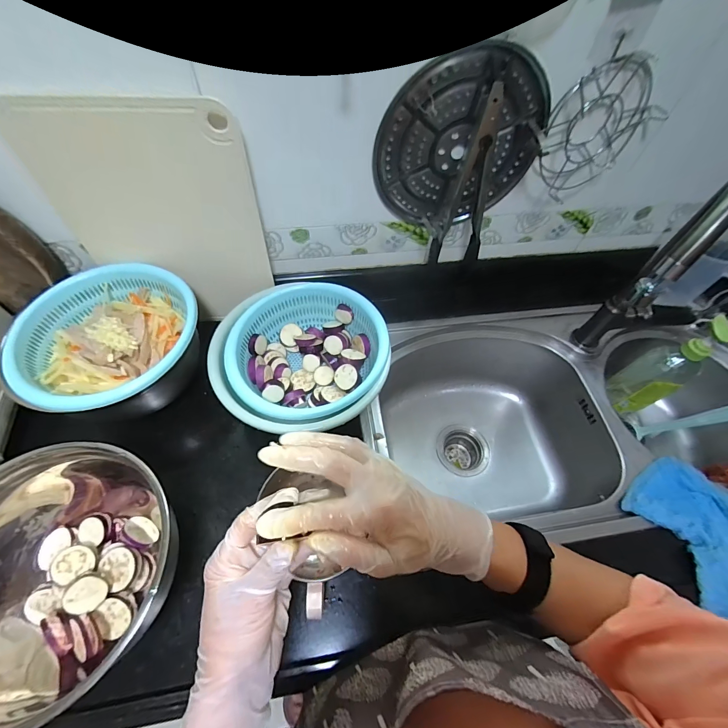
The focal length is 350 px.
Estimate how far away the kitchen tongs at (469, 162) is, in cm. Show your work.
Edge pixels: (494, 81), (465, 263)
Physical size ≈ 26.0 cm
Apparent size = √((494 − 465)² + (263 − 81)²) = 184 px
Depth = focal length × physical size ÷ apparent size = 350 × 26.0 ÷ 184 = 49.5 cm
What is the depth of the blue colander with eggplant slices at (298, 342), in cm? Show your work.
Edge pixels: (222, 356), (391, 356)
Physical size ≈ 25.5 cm
Apparent size = 391 − 222 = 169 px
Depth = focal length × physical size ÷ apparent size = 350 × 25.5 ÷ 169 = 52.8 cm
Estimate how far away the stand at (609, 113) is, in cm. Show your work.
Edge pixels: (536, 171), (652, 67)
Physical size ≈ 20.9 cm
Apparent size = √((652 − 536)² + (171 − 67)²) = 156 px
Depth = focal length × physical size ÷ apparent size = 350 × 20.9 ÷ 156 = 46.9 cm
